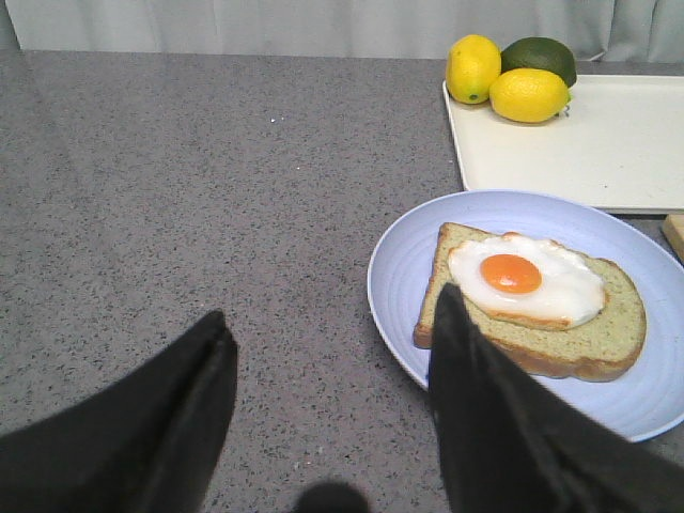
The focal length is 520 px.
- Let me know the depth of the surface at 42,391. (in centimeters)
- Around 33.1 cm.
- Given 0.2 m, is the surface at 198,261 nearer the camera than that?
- Nope
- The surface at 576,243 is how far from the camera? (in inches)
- Maybe 16.6 in.
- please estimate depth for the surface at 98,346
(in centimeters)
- Its depth is about 35.7 cm.
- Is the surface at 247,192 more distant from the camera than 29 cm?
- Yep
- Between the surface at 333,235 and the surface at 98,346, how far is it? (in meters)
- 0.194 m
